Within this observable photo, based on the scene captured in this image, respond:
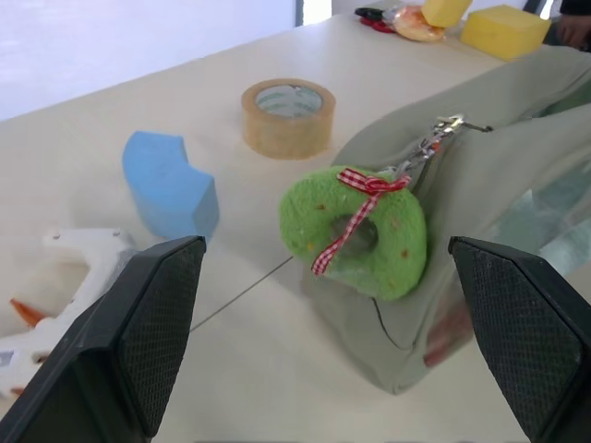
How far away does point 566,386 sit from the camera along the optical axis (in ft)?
0.198

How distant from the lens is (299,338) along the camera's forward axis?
0.255m

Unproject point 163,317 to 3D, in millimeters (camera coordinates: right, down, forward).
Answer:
(-27, 19, 73)

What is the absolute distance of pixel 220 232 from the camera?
320 mm

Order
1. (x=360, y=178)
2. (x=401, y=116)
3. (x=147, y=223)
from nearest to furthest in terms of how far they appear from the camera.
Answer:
(x=360, y=178) < (x=401, y=116) < (x=147, y=223)

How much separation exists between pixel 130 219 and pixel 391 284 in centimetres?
24.9

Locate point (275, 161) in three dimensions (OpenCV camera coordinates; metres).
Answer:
(-0.021, -0.066, 0.389)

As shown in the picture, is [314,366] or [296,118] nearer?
[314,366]

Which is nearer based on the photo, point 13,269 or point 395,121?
point 395,121

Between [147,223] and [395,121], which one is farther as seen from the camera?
[147,223]

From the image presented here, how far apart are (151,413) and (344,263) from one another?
0.118 meters

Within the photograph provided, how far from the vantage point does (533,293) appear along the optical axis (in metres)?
0.069

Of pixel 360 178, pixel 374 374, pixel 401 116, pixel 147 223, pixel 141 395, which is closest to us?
pixel 141 395

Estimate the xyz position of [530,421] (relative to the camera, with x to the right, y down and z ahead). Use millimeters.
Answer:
(44, 38, 68)

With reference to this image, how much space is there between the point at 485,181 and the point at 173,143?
261 millimetres

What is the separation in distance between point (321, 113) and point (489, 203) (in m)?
0.262

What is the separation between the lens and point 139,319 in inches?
2.51

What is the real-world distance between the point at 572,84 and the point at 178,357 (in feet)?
0.743

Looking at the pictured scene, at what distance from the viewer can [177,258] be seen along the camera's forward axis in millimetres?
82

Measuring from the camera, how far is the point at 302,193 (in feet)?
0.545

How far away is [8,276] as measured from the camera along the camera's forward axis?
27.2cm

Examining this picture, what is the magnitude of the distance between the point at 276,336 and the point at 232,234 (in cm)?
10.3

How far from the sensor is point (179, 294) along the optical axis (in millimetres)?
82
